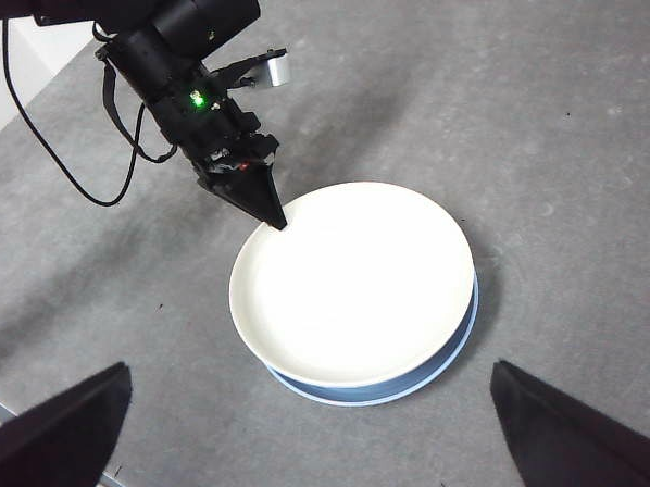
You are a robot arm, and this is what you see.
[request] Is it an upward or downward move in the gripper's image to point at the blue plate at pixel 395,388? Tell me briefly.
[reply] Down, in the image.
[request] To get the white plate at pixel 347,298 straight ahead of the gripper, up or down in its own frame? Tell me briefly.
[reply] Go down.
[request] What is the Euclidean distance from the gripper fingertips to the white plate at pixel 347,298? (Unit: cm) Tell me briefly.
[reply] Looks like 30.1 centimeters.
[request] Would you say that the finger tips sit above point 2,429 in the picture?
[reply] Yes.
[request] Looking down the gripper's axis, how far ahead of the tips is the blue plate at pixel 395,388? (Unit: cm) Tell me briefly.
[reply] Still 20.6 centimeters.
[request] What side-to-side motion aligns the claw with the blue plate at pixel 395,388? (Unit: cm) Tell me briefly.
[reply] 6.3 centimeters right.
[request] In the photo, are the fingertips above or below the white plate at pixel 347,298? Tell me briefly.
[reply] The fingertips appear below the white plate at pixel 347,298 in the photo.
